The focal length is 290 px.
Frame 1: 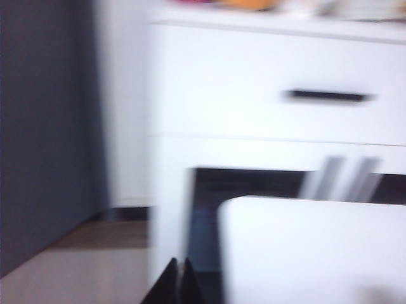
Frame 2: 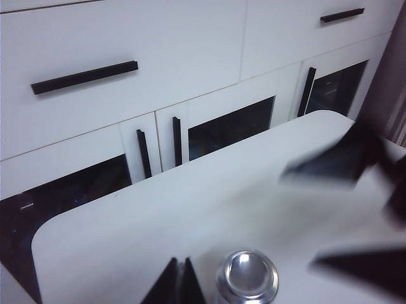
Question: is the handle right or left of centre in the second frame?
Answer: left

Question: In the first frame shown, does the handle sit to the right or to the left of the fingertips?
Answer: right

